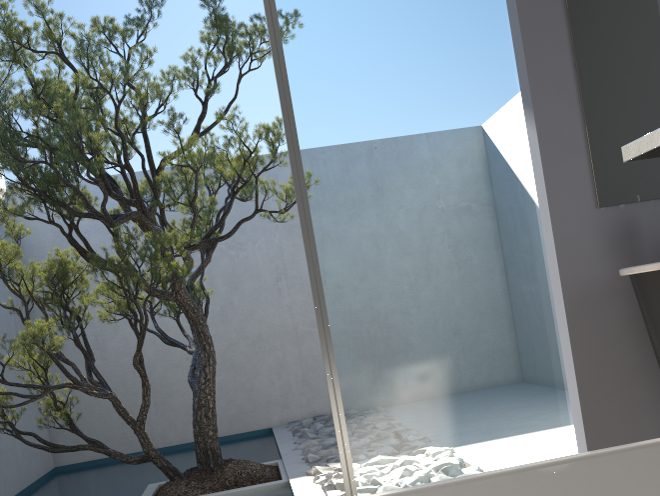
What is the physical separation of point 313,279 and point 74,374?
6.20m

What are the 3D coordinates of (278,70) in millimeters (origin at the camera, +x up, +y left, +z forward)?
(634, 184, 3286)

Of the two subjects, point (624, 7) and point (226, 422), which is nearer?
point (624, 7)

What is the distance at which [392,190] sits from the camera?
3297mm

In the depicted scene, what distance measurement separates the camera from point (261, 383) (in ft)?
29.4

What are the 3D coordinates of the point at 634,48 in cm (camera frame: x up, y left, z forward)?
(74, -113, 331)

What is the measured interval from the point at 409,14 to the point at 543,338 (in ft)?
4.29

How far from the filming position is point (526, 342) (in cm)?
329

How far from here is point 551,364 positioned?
3292 mm

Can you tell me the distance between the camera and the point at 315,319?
9.09 m

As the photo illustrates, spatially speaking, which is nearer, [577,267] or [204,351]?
[577,267]

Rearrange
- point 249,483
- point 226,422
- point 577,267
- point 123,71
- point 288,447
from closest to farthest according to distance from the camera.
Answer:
point 577,267
point 123,71
point 249,483
point 288,447
point 226,422

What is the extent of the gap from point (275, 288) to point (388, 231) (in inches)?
231

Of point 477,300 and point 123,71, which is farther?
point 123,71

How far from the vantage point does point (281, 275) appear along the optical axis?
9099mm

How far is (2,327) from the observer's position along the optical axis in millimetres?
7780

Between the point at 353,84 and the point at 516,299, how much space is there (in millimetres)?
1000

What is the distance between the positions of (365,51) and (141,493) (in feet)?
14.0

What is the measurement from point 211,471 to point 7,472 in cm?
212

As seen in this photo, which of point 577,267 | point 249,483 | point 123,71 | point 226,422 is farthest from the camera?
point 226,422

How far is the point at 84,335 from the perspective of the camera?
6.37m

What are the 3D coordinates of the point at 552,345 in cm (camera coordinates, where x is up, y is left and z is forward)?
(-37, -85, 330)

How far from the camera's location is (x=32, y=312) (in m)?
8.82
